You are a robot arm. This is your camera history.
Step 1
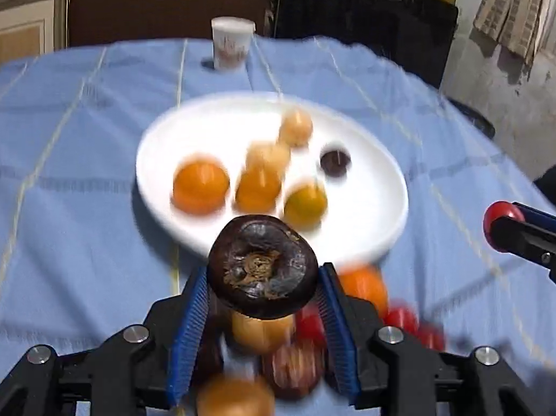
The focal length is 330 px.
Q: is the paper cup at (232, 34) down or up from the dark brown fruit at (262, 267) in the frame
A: Up
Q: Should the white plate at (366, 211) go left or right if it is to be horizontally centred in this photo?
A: Left
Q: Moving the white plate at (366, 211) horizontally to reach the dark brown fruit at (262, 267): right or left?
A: Left
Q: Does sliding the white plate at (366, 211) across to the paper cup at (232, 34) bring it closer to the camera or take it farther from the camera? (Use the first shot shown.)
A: Farther
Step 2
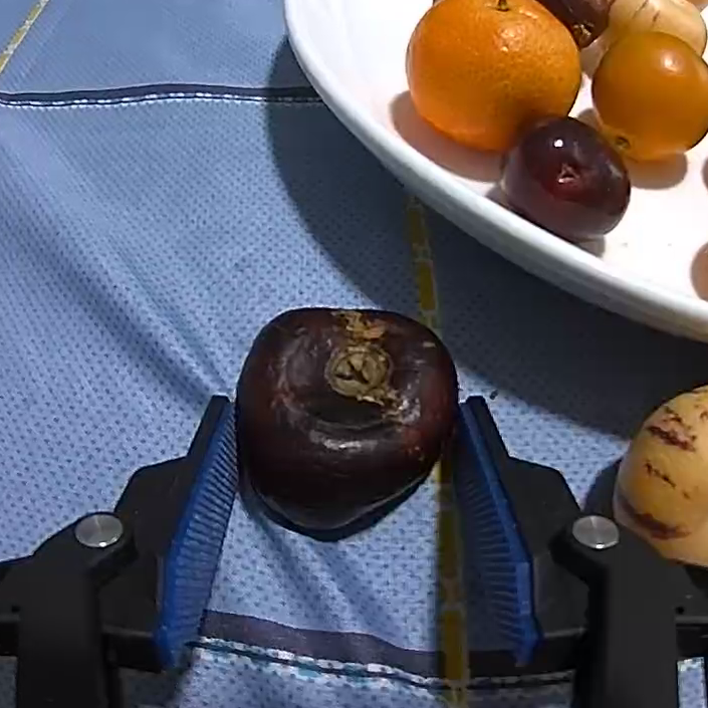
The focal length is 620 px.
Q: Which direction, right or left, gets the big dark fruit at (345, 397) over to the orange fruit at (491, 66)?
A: Right
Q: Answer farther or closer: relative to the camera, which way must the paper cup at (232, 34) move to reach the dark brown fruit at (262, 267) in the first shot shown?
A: Closer
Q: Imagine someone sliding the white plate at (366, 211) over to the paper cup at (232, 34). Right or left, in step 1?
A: Left
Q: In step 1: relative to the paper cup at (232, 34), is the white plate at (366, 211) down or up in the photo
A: Down
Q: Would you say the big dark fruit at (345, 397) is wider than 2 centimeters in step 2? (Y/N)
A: Y
